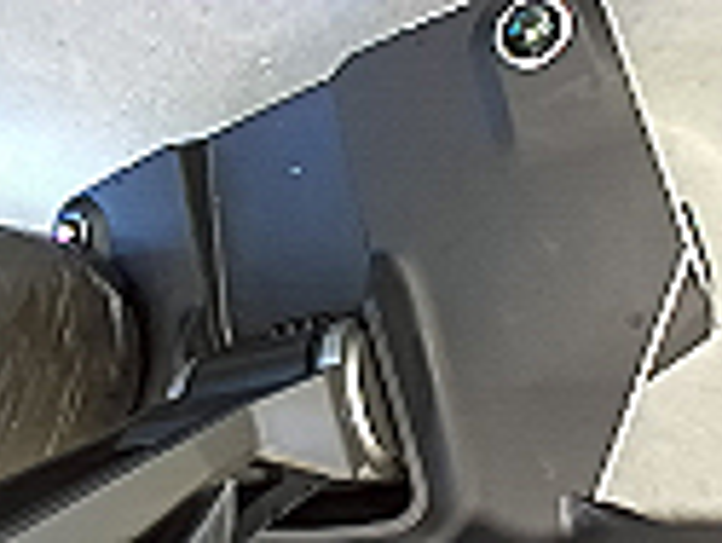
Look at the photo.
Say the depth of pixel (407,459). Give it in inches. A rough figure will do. 15 inches
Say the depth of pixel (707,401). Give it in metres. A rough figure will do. 0.63 metres
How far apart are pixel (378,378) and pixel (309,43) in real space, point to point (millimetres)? 577 millimetres
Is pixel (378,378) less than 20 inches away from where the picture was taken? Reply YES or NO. YES
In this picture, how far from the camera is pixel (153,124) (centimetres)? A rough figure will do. 86 centimetres
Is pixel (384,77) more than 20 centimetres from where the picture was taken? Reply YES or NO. YES
